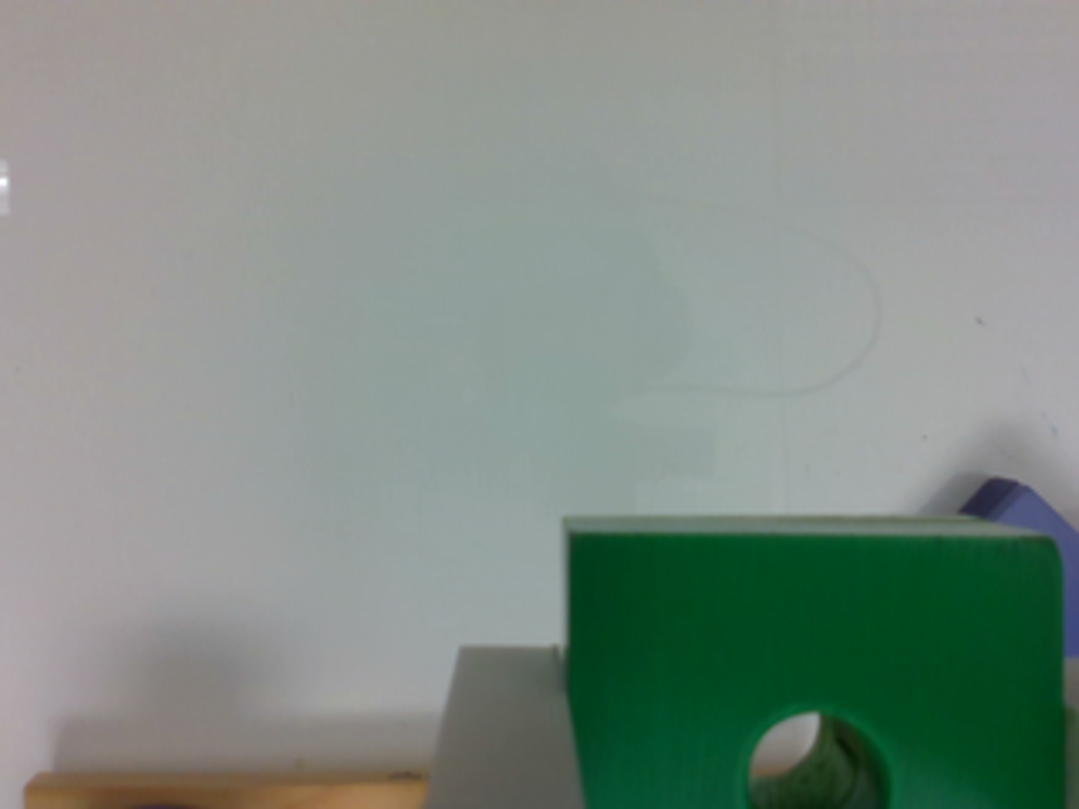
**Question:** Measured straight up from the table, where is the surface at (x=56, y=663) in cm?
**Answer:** Its height is 0.0 cm.

